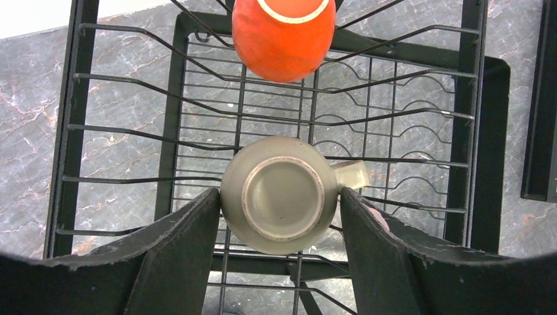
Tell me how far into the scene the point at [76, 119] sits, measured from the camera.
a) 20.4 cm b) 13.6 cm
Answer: b)
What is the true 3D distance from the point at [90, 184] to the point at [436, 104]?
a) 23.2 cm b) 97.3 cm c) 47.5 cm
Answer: c)
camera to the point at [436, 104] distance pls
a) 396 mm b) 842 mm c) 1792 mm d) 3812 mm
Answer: a)
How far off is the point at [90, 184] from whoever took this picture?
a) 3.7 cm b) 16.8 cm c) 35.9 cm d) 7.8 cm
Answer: c)
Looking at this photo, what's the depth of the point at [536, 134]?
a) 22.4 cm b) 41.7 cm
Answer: b)
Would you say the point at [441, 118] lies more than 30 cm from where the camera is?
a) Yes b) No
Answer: a)
